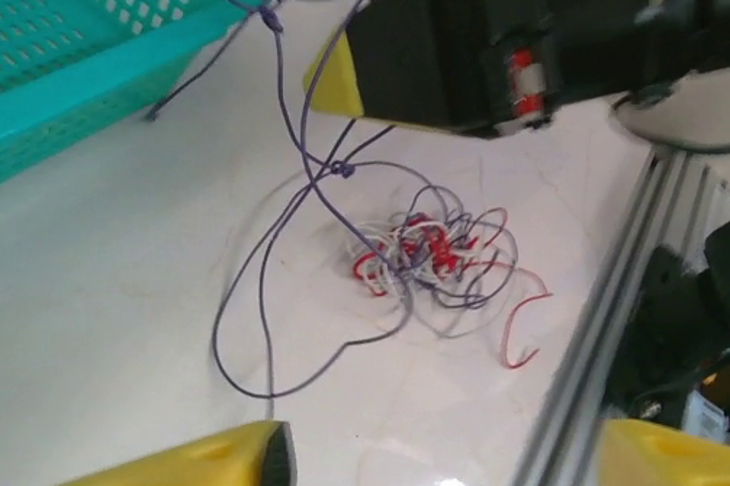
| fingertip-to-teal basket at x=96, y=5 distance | 38 cm. |
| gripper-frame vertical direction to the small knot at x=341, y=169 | Down. |
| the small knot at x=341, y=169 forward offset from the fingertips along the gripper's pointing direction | 31 cm. |
